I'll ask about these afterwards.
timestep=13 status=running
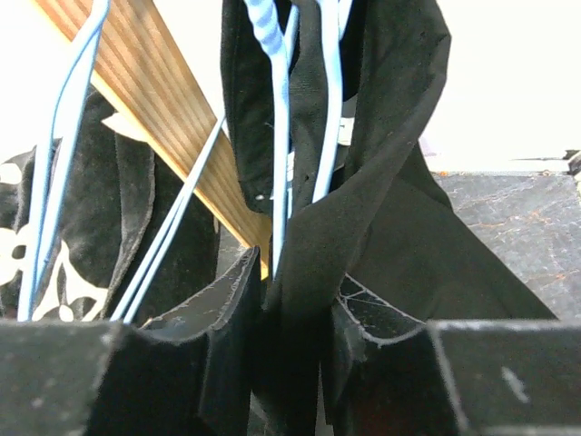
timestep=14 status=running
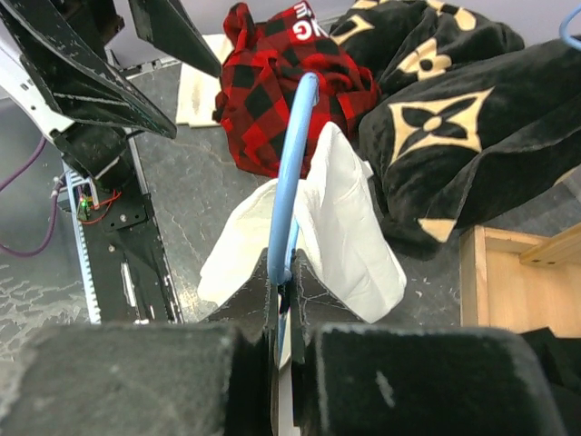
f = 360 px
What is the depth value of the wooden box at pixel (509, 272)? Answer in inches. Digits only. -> 22.1
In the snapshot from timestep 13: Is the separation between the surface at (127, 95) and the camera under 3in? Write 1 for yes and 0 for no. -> 0
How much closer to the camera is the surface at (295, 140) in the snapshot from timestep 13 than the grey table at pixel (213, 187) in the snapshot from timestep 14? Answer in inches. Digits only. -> 18.6
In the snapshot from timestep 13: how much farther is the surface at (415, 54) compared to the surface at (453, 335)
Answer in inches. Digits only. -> 2.9
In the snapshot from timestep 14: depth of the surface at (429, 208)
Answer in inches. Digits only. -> 18.5
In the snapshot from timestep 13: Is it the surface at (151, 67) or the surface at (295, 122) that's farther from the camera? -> surface at (151, 67)
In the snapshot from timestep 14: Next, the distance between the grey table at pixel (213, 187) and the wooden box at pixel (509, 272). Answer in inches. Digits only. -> 19.9
